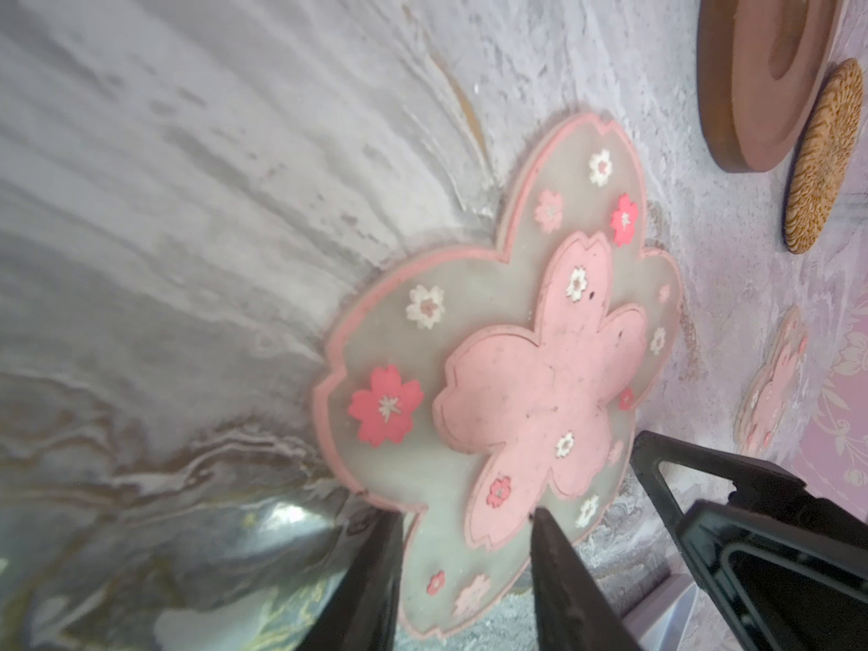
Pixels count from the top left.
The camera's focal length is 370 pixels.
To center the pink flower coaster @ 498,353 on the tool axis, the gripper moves 0.01 metres to the right and 0.03 metres up.
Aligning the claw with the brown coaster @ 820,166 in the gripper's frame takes 0.23 metres to the right and 0.07 metres up.
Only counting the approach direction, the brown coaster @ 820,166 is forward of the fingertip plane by 0.18 metres.
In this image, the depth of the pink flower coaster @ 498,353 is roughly 0.10 metres.
